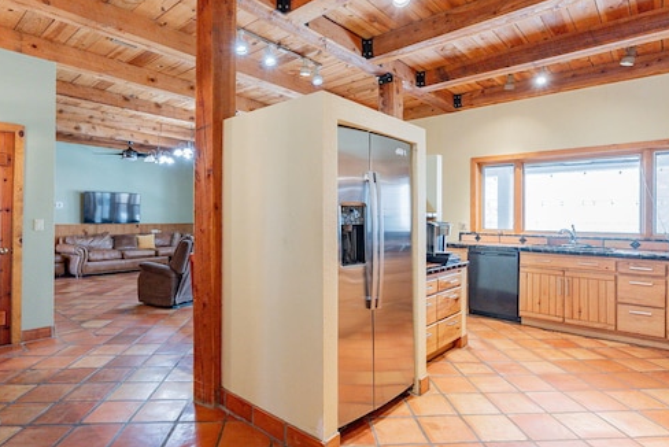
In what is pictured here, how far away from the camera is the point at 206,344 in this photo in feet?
7.96

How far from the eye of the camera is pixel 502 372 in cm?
304

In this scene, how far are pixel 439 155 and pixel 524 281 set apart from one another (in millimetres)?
1927

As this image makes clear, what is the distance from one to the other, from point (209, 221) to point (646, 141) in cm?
454

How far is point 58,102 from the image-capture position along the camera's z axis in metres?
5.13

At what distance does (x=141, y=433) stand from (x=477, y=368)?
246cm

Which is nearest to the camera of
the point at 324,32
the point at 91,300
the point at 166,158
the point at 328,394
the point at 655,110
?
the point at 328,394

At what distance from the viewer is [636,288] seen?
363cm

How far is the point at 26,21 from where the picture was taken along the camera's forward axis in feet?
10.4

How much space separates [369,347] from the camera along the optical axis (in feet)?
7.33

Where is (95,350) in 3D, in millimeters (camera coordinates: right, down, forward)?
(-2147, 1133, 3323)

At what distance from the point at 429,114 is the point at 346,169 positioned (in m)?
4.12

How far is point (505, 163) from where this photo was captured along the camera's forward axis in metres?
5.16

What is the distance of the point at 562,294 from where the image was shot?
4027mm

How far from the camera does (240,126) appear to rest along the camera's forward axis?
230 centimetres

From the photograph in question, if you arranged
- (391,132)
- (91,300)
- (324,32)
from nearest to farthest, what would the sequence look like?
(391,132) < (324,32) < (91,300)

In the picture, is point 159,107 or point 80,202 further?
point 80,202

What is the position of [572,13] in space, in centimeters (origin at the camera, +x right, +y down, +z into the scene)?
(198, -176, 315)

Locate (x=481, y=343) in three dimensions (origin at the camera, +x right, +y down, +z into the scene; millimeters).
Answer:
(1418, 1154, 3709)

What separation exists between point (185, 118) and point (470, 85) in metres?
4.27

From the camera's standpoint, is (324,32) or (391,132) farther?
(324,32)

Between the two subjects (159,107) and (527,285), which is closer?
(527,285)

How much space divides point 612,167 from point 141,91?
19.2 feet
